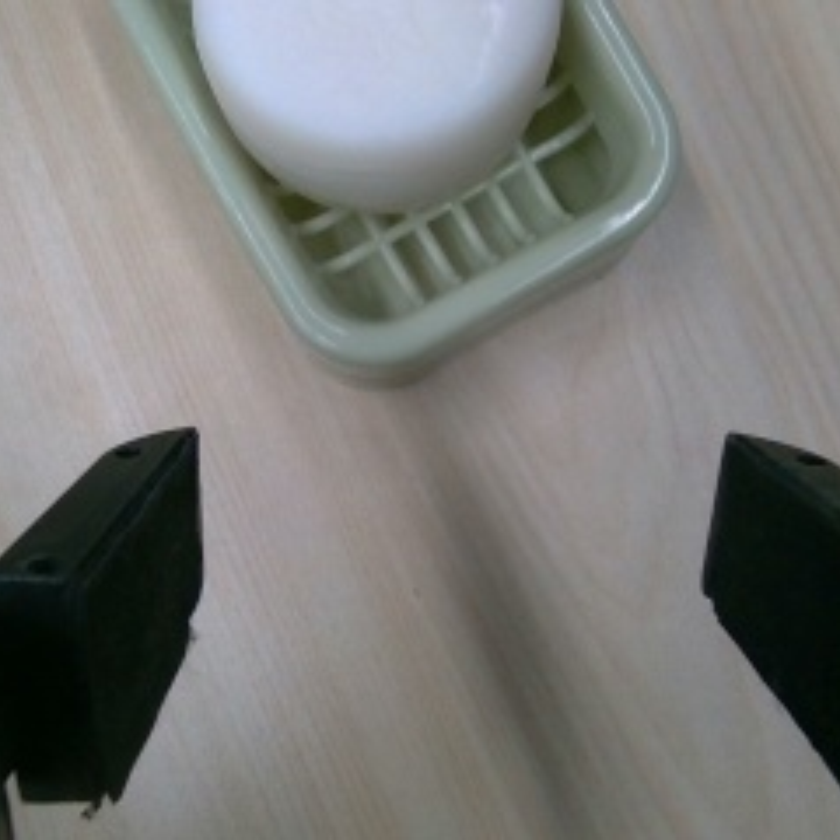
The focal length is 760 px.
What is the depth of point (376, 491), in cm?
17.6
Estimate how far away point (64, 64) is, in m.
0.182
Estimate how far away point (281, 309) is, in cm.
14.6
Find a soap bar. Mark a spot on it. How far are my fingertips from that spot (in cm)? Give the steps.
Where the fingertips would meet: pixel (440, 463), depth ≈ 11.2 cm
Soap bar: pixel (372, 78), depth ≈ 12.5 cm
Forward = object depth - fingertip depth = 12.5 - 11.2 = 1.3 cm
Right of the fingertips ≈ -1.0 cm
Down from the fingertips ≈ -6.3 cm
Total distance = √(forward² + right² + down²) = √(1.3² + (-1.0)² + (-6.3)²) = 6.5 cm
